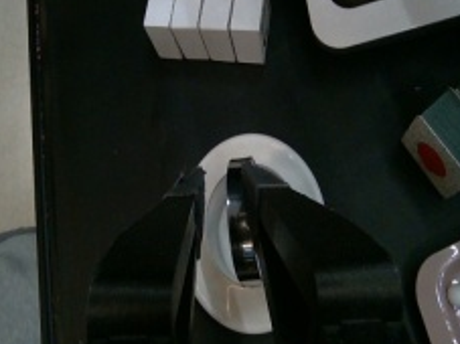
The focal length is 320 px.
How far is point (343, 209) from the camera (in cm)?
21.5
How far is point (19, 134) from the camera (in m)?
1.454
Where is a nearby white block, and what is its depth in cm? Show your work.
Location: (207, 17)
Edges: (201, 17), (227, 18)
Span in the image = sqrt((227 - 201)^2 + (18 - 17)^2) = 26 px
Physical span: about 2.0 cm
Distance from the camera = focal length * physical span / span in the image = 320 * 2.0 / 26 = 24.6 cm
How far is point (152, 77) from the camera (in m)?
0.288
